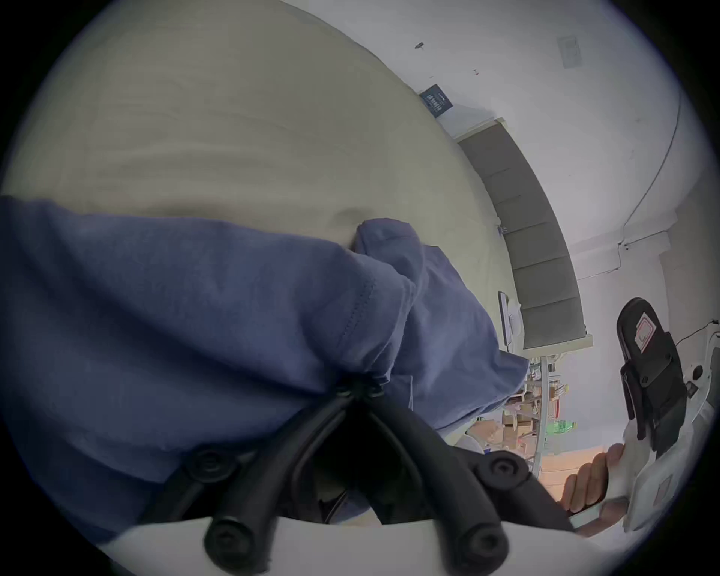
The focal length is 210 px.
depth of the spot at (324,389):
0.089 meters.
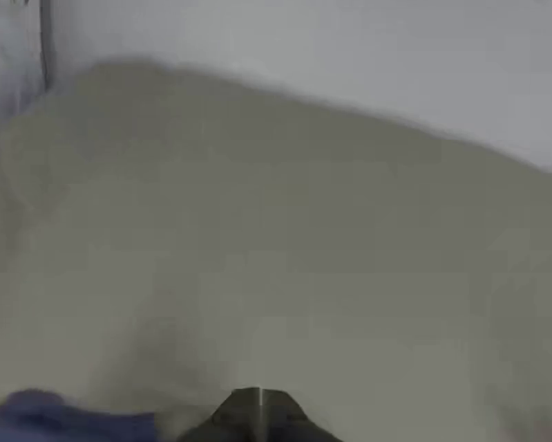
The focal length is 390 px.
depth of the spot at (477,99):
0.969 meters.
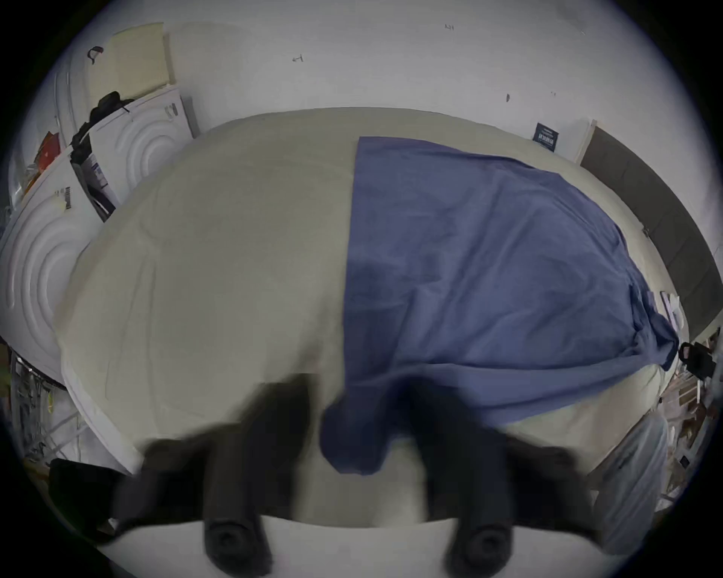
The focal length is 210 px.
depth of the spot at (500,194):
0.256 meters.
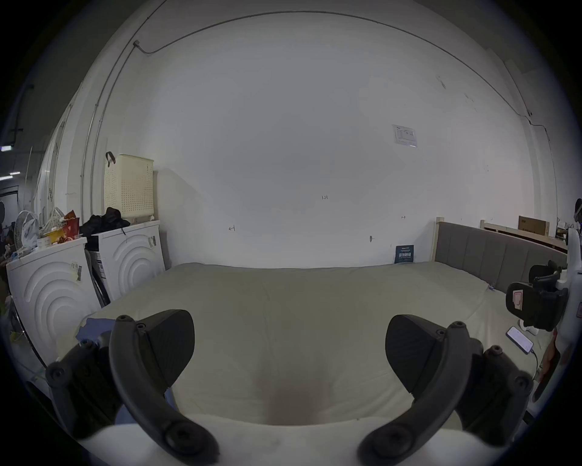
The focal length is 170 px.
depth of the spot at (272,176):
1.092 meters.
